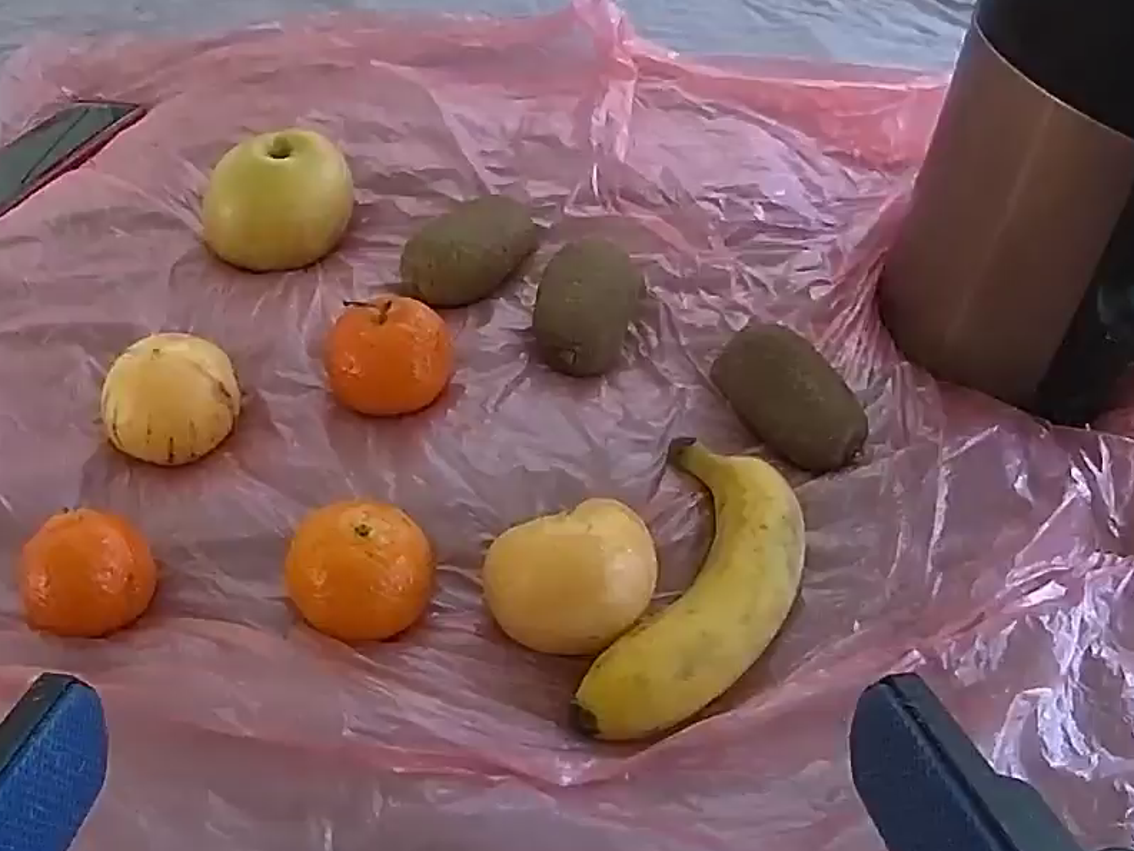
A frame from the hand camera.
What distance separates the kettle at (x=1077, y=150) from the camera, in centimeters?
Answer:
26.3 cm.
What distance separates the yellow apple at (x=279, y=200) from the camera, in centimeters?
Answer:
38.3 cm.
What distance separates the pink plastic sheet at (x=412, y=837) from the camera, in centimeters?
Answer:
20.3 cm.
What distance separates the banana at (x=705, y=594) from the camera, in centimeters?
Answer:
25.7 cm.
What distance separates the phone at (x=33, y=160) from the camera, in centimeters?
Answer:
50.2 cm.
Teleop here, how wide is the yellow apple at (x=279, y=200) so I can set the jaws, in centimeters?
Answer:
7.5 cm.
